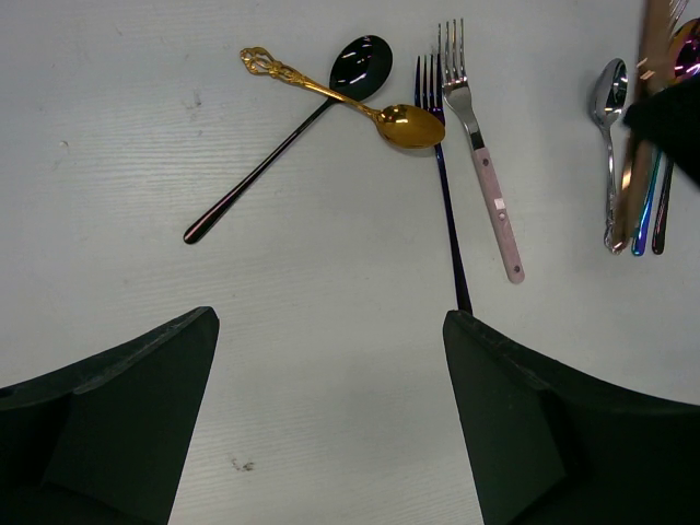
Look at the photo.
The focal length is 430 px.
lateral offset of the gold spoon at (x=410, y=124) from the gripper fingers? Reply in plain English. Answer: Best guess: 2.1 inches right.
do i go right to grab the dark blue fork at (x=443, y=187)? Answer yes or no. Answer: yes
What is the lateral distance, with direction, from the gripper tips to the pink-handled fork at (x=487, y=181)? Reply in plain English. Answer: Best guess: 4.7 inches right.
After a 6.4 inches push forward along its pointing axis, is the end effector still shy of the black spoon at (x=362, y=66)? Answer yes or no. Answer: yes
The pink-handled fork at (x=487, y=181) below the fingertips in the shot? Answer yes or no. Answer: No.
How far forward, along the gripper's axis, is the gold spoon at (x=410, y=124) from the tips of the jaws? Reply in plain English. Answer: Approx. 8.2 inches.
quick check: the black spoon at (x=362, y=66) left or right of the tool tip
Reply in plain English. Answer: right
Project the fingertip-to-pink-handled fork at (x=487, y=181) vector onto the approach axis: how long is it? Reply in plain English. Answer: 7.6 inches along the approach axis.
